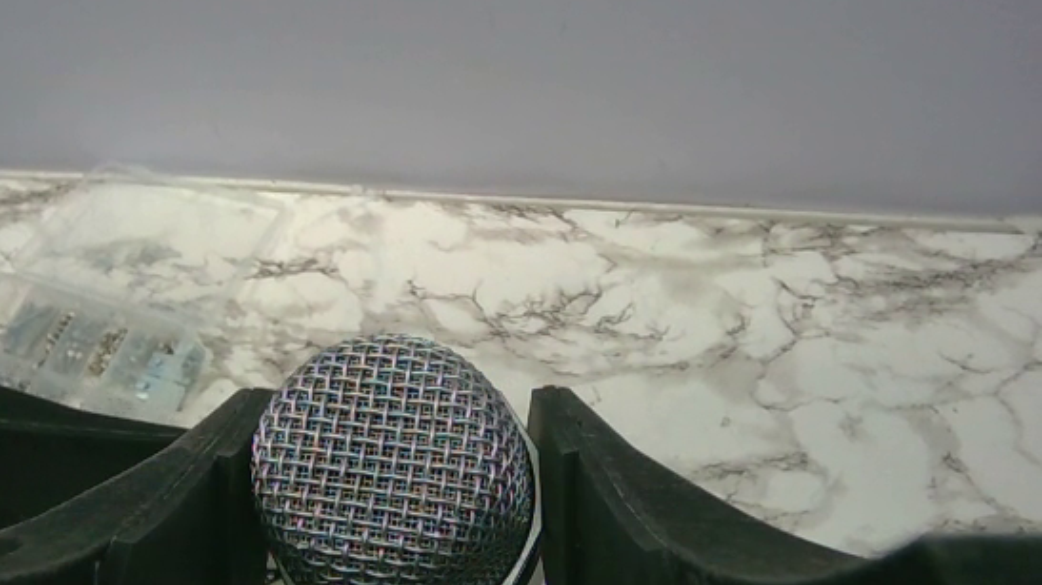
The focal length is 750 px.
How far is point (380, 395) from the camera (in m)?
0.12
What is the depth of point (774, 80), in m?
0.48
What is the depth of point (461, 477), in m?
0.11
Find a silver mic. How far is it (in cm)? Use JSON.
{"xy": [393, 463], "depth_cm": 11.1}
